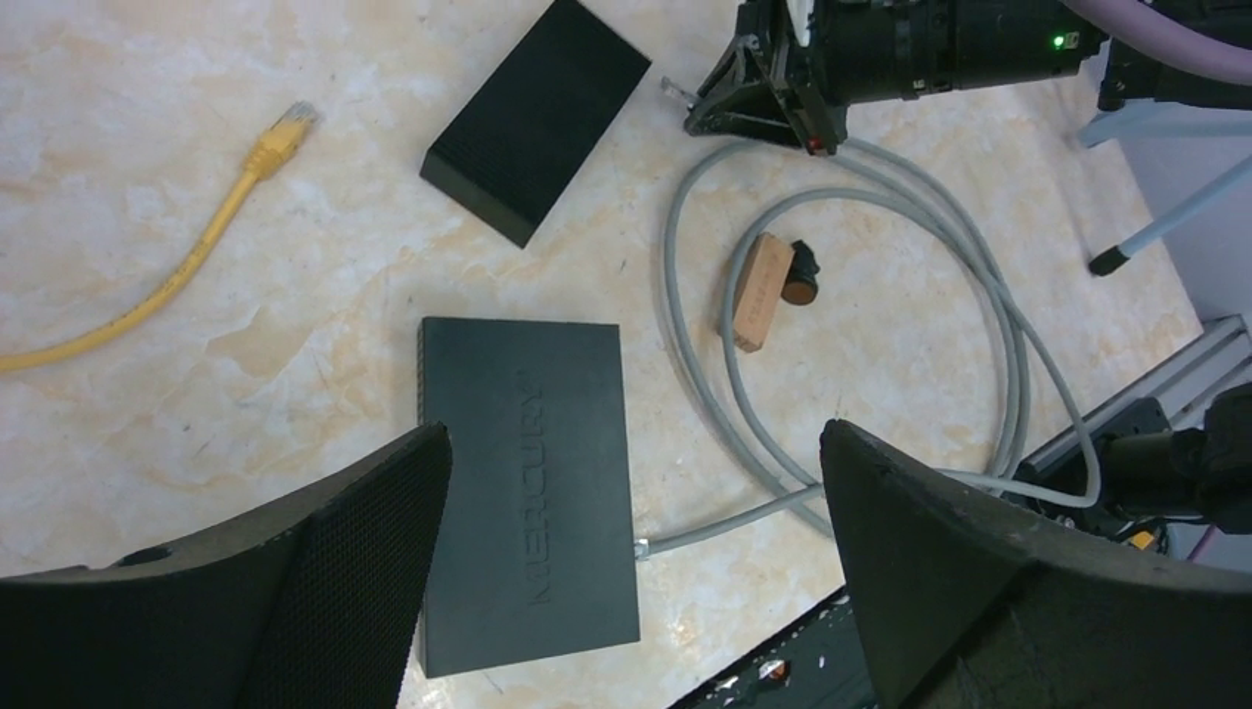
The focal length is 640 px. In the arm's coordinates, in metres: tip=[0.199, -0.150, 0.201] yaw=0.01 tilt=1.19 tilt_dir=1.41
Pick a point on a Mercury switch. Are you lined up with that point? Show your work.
Mercury switch: at (526, 486)
Spot straight below the gripper: (493, 487)
Offset right in the image ≈ 0.016 m
Offset up in the image ≈ 0.002 m
Image right, in the arm's axes = (cos(yaw), sin(yaw)) = (cos(0.01), sin(0.01)) = (1.000, 0.010)
Image up, in the arm's axes = (-sin(yaw), cos(yaw)) = (-0.010, 1.000)
Move = offset right · image right + offset up · image up = 0.016 · (1.000, 0.010) + 0.002 · (-0.010, 1.000) = (0.016, 0.002) m
Target = tip + move = (0.199, -0.150) + (0.016, 0.002) = (0.215, -0.148) m
Length of the move = √(0.016² + 0.002²) = 0.016 m
Lined up (within 0.02 m)? 0.016 < 0.02, so yes
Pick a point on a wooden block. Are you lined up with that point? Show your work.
Wooden block: at (759, 291)
Spot straight below the gripper: (493, 487)
Offset right in the image ≈ 0.157 m
Offset up in the image ≈ 0.125 m
Image right, in the arm's axes = (cos(yaw), sin(yaw)) = (cos(0.01), sin(0.01)) = (1.000, 0.010)
Image up, in the arm's axes = (-sin(yaw), cos(yaw)) = (-0.010, 1.000)
Move = offset right · image right + offset up · image up = 0.157 · (1.000, 0.010) + 0.125 · (-0.010, 1.000) = (0.156, 0.127) m
Target = tip + move = (0.199, -0.150) + (0.156, 0.127) = (0.355, -0.023) m
Length of the move = √(0.156² + 0.127²) = 0.201 m
Lined up (within 0.02 m)? 0.201 ≥ 0.02, so no
